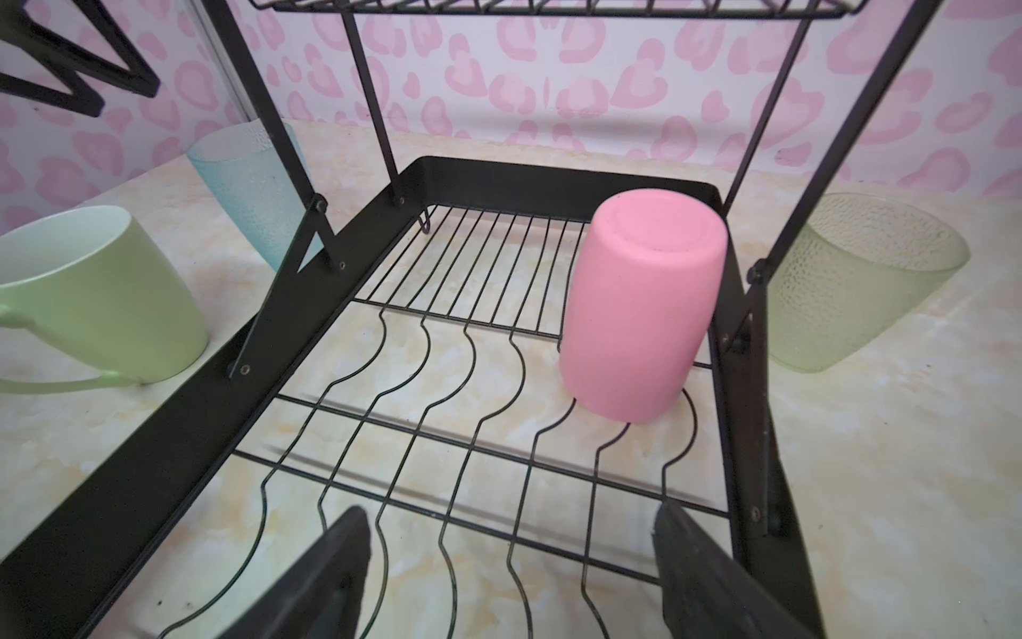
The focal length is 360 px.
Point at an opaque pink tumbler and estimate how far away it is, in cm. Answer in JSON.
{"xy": [651, 256], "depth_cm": 14.9}
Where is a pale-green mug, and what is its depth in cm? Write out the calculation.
Pixel: (93, 289)
Edge pixels: (87, 207), (106, 386)
Span in the image = √((106 − 87)² + (386 − 207)²) = 180 px
Physical span ≈ 11.9 cm
Distance from the camera = focal length × physical span ÷ span in the image = 360 × 11.9 ÷ 180 = 23.8 cm
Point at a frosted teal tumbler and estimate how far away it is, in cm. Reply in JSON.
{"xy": [257, 189], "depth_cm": 28.5}
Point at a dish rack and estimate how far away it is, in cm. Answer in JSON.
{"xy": [232, 398], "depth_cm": 20.8}
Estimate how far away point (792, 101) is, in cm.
43.9
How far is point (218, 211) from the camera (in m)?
0.449
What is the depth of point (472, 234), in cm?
38.8
